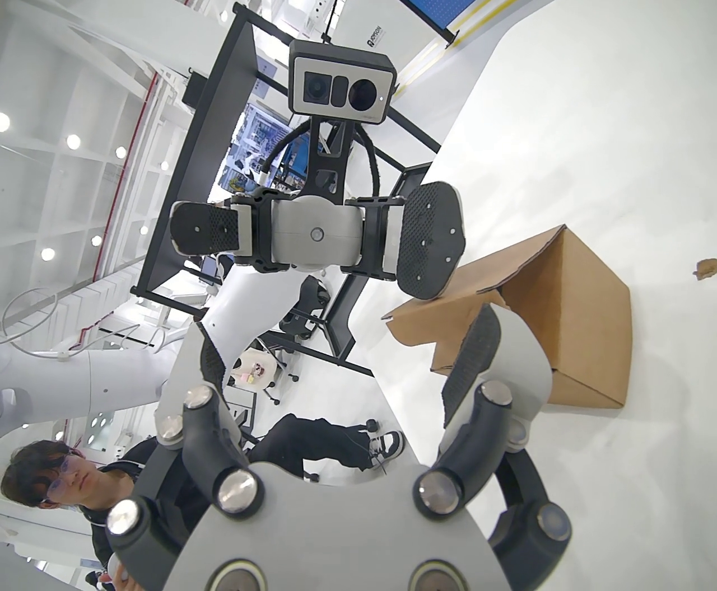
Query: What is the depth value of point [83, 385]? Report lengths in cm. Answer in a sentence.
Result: Seen from the camera, point [83, 385] lies at a depth of 32.3 cm.
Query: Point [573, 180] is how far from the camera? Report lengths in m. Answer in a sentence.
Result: The distance between the lens and point [573, 180] is 0.232 m.
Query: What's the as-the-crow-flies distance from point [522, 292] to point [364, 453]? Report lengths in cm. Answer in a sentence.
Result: The direct distance between point [522, 292] and point [364, 453] works out to 95.8 cm.
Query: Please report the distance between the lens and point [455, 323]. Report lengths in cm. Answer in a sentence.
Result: Point [455, 323] appears at a camera distance of 14.3 cm.
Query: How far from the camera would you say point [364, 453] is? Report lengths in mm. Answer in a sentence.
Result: Point [364, 453] sits 937 mm from the camera.
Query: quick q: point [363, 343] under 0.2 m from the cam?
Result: no
